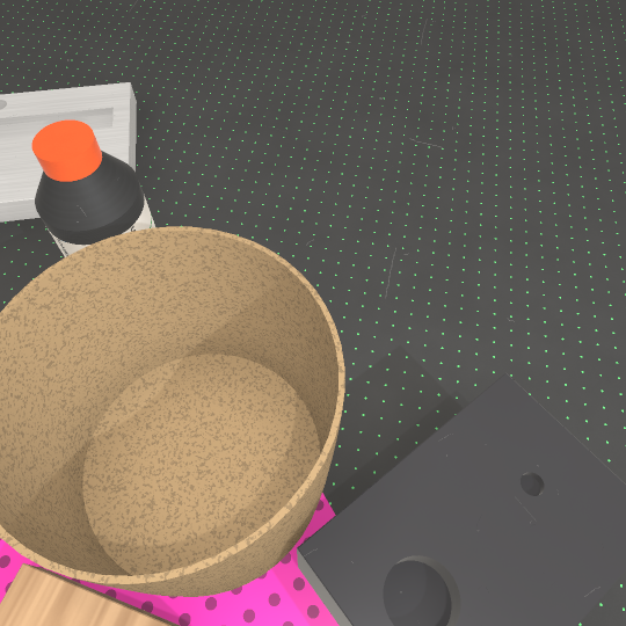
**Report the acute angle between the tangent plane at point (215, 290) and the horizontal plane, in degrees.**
roughly 89 deg

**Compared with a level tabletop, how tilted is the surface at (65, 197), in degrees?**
roughly 57 deg

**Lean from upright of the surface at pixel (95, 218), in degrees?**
roughly 33 deg

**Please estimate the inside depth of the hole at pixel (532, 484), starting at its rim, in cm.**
roughly 0.5 centimeters

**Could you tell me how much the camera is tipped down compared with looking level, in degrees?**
roughly 59 deg

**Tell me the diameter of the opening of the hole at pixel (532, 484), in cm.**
roughly 1.0 centimeters

